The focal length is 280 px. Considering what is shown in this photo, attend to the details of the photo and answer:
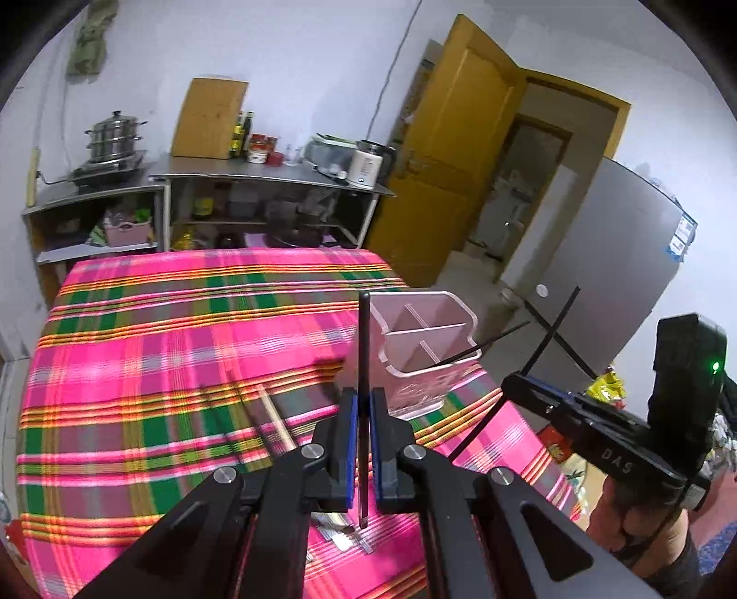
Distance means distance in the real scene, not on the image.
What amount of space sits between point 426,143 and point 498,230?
277.8 cm

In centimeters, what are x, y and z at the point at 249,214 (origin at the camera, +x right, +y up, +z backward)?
(-64.0, 59.5, -139.9)

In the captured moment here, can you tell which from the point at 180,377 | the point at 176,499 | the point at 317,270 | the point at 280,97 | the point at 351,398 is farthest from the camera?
the point at 280,97

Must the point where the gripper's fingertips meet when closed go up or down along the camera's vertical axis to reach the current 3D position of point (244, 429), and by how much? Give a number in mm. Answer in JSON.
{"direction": "down", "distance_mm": 87}

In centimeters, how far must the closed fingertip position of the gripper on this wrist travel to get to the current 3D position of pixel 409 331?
19.3

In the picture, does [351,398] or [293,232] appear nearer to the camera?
[351,398]

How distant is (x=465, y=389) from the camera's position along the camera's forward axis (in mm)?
450

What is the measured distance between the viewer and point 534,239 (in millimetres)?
2542

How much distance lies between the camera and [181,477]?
21.3 centimetres

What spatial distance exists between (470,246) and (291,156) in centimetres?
278.2

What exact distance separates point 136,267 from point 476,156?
195.6 cm

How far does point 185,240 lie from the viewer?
127.1cm

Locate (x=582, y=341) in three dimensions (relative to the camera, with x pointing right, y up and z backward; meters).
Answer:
(0.883, -0.078, -0.901)

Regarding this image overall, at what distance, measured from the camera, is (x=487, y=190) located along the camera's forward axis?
3056mm

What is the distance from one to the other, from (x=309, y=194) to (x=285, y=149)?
1.029 feet

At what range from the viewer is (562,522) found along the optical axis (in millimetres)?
43

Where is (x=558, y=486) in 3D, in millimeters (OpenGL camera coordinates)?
(324, -277, -334)

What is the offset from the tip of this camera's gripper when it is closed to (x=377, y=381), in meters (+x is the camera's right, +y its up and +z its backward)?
(0.014, -0.029, -0.170)

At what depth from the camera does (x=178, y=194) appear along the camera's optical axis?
1066mm

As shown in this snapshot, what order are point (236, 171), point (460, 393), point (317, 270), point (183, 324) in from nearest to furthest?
point (183, 324)
point (460, 393)
point (317, 270)
point (236, 171)

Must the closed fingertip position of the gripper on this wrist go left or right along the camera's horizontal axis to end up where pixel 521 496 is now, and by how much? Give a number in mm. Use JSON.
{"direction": "right", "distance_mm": 40}

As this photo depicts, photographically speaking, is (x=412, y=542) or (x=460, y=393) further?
(x=460, y=393)

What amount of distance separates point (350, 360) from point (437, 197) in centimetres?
165.5

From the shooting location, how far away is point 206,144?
3.465 feet

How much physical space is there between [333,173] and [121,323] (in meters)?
1.324

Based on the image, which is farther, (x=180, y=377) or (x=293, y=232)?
(x=293, y=232)

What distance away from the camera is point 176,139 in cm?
96.9
